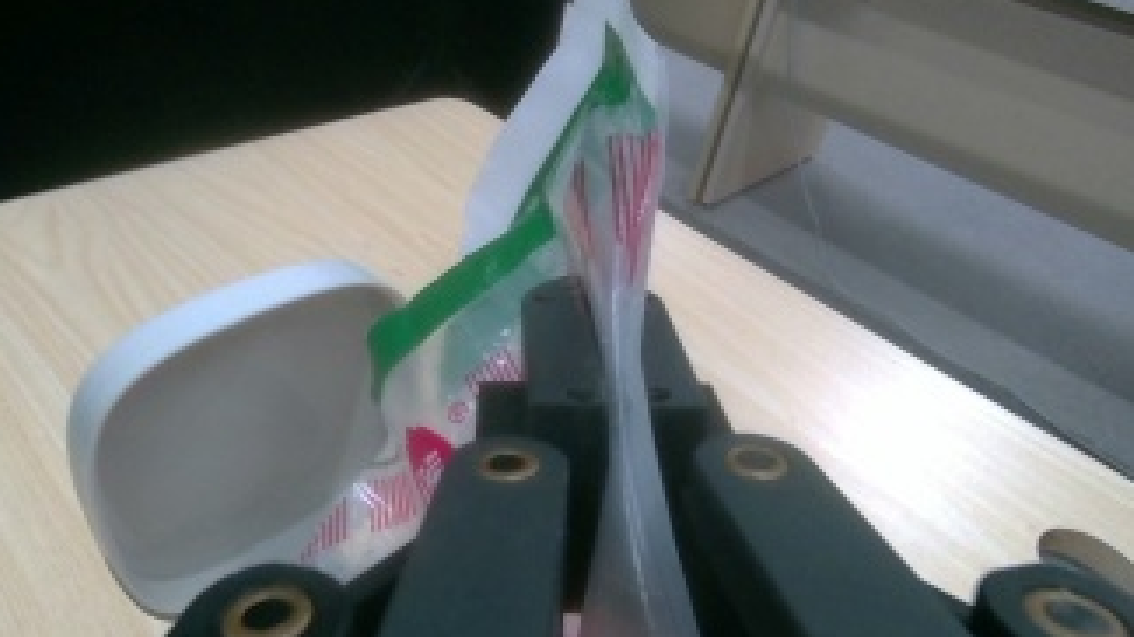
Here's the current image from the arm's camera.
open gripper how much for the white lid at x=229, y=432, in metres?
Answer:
0.063 metres
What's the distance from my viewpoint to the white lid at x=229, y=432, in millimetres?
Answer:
156 millimetres
